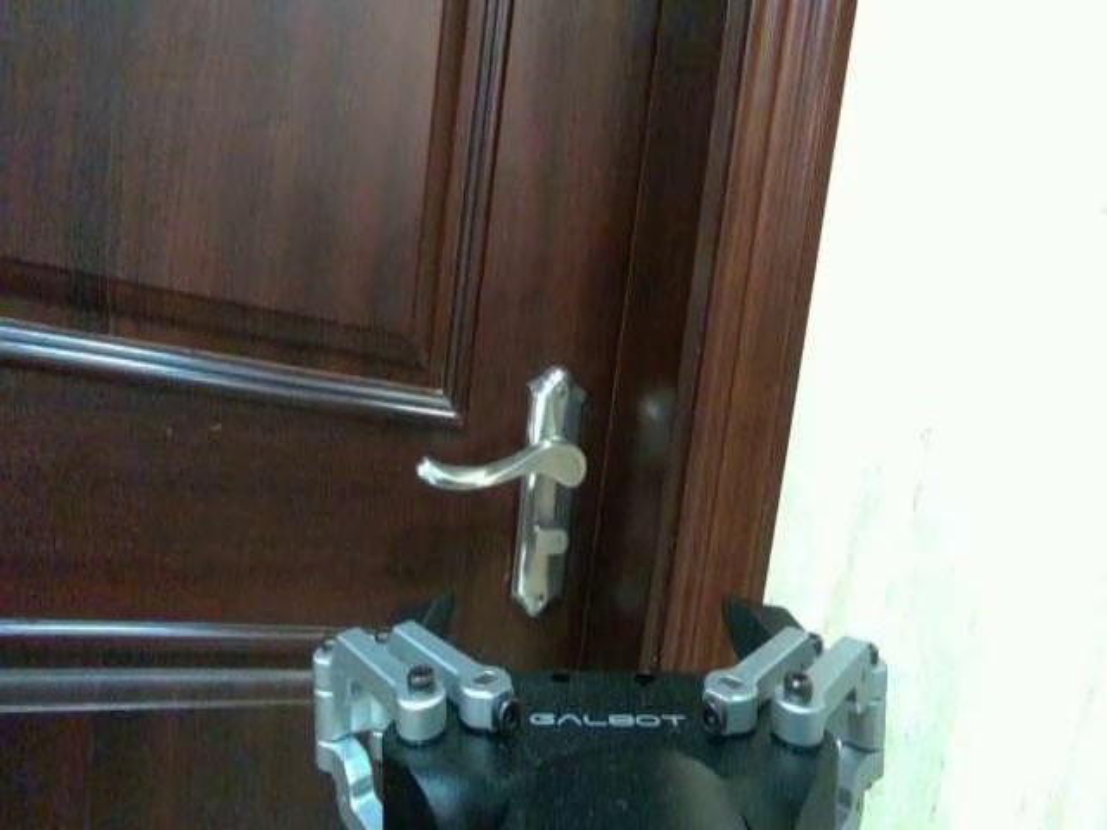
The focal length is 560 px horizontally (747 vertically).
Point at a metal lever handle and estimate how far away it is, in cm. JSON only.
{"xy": [556, 457], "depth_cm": 38.9}
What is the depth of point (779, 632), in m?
0.15
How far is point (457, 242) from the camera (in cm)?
39.7
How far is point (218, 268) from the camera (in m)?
0.35
